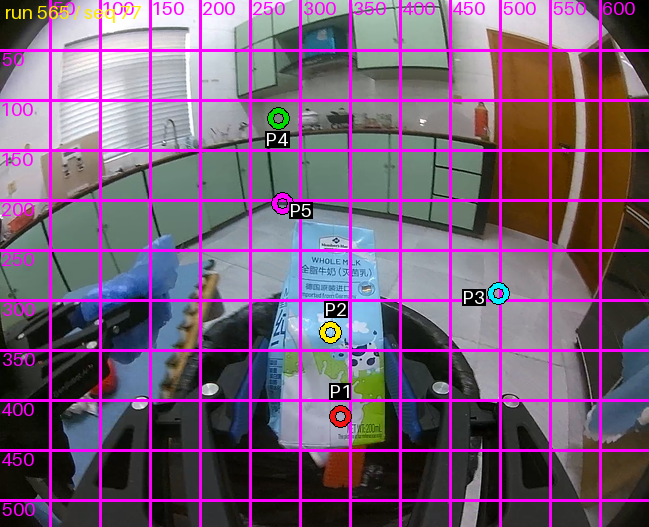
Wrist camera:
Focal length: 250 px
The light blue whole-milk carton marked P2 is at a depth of 0.11 m.
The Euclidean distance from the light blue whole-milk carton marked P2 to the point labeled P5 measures 2.69 m.
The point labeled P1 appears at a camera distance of 0.10 m.
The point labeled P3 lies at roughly 1.14 m from the camera.
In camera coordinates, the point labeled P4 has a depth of 2.63 m.
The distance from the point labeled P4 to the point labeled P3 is 2.99 m.
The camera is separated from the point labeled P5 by 2.63 m.
